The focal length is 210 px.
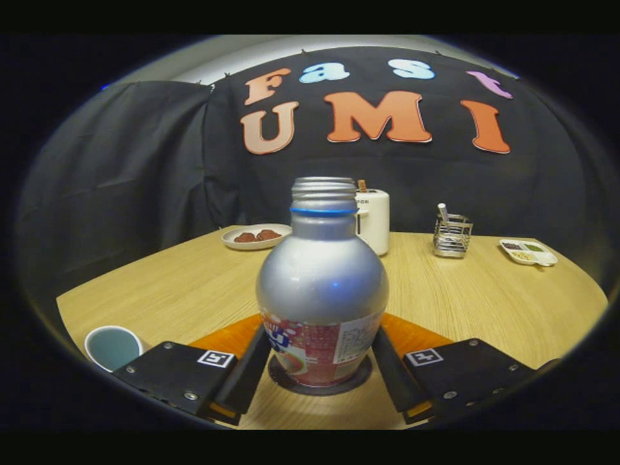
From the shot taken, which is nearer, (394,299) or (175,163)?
(394,299)

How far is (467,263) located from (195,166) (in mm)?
1203

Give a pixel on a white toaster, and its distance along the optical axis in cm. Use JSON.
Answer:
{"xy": [374, 219], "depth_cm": 43.5}

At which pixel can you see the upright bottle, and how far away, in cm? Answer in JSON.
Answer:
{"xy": [322, 283], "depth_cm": 8.5}

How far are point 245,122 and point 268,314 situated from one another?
1.02 metres

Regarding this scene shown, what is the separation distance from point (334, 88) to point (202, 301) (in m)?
0.89

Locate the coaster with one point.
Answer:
[320, 385]

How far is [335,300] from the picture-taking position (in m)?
0.08

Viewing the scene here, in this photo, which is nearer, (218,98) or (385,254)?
(385,254)

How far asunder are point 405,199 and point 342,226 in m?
0.67

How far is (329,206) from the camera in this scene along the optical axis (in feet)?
0.30

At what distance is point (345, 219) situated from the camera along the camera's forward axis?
9.3cm

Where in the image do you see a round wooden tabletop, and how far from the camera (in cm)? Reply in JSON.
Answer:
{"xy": [478, 303], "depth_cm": 20.1}

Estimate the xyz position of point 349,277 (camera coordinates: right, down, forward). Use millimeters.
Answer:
(17, 22, 87)

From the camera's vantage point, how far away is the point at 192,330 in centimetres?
21.6

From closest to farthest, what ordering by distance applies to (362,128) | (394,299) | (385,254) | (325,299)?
(325,299) → (394,299) → (385,254) → (362,128)

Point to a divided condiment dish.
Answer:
[529,252]

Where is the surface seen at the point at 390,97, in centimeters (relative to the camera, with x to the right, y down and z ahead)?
(28.8, -57.1, 55.6)

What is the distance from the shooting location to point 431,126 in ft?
1.77

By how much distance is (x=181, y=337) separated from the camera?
19.8 centimetres

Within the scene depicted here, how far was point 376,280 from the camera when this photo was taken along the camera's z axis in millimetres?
93

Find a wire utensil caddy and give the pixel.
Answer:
(451, 235)

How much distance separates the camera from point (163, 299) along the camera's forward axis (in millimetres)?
297
